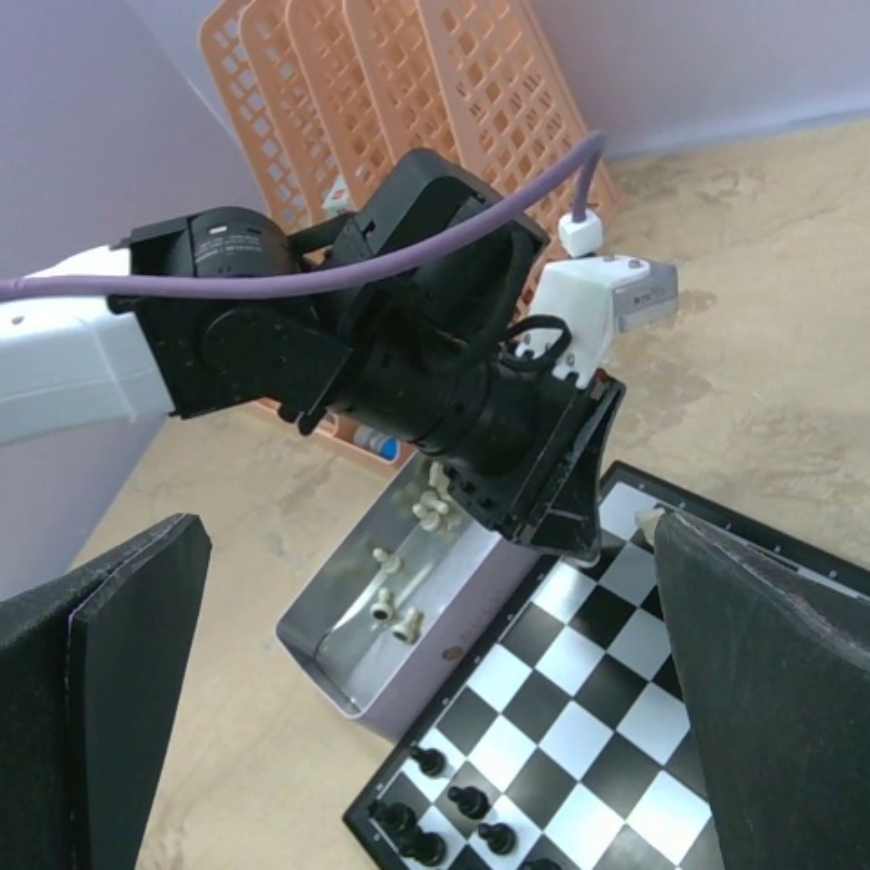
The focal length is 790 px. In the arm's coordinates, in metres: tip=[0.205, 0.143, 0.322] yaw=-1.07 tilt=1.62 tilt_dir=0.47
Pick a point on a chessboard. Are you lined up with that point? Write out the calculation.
Chessboard: at (542, 778)
Where the gripper would land if lowered straight down: below the image
Gap right in the image: about -0.110 m
Gap up in the image: about 0.062 m
Image right, in the arm's axes = (cos(yaw), sin(yaw)) = (cos(-1.07), sin(-1.07)) = (0.480, -0.877)
Image up, in the arm's axes = (-sin(yaw), cos(yaw)) = (0.877, 0.480)
Move = gap right * image right + gap up * image up = -0.110 * (0.480, -0.877) + 0.062 * (0.877, 0.480) = (0.002, 0.126) m
Goal = tip + move = (0.205, 0.143) + (0.002, 0.126) = (0.207, 0.269) m
Length of the move = sqrt(0.002^2 + 0.126^2) = 0.126 m
Lined up (within 0.02 m)? 0.126 >= 0.02, so no
